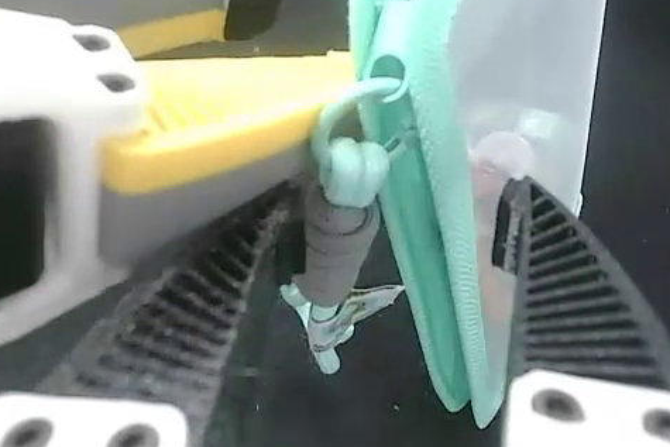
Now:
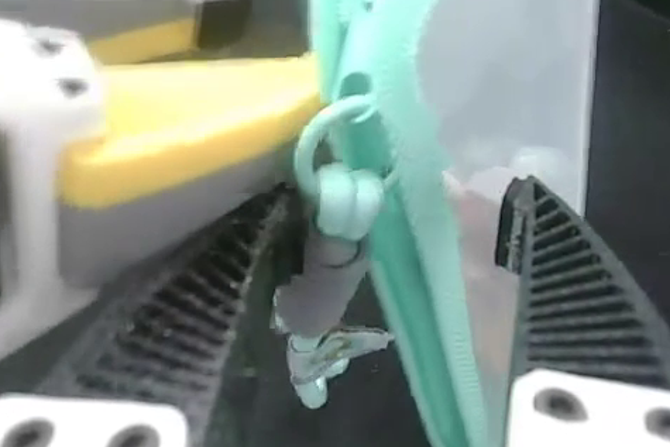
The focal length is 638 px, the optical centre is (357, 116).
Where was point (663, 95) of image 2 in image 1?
[667, 57]
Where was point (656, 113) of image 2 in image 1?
[659, 75]
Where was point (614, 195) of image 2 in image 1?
[614, 155]
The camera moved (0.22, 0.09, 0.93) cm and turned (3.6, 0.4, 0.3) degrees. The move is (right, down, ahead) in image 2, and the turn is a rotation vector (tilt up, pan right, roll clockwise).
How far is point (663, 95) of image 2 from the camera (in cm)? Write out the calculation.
Match in image 1: (667, 57)
Lens distortion: small
Corrected for the turn = (667, 57) rotated by (-3.6, -0.4, -0.3) degrees = (660, 96)
Parallax in x = 660 − 663 = -3 px, too small to triangulate
Depth ≈ 38.2 cm
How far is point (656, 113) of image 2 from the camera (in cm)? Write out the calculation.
Match in image 1: (659, 75)
Lens distortion: small
Corrected for the turn = (659, 75) rotated by (-3.6, -0.4, -0.3) degrees = (653, 114)
Parallax in x = 653 − 656 = -3 px, too small to triangulate
Depth ≈ 37.0 cm
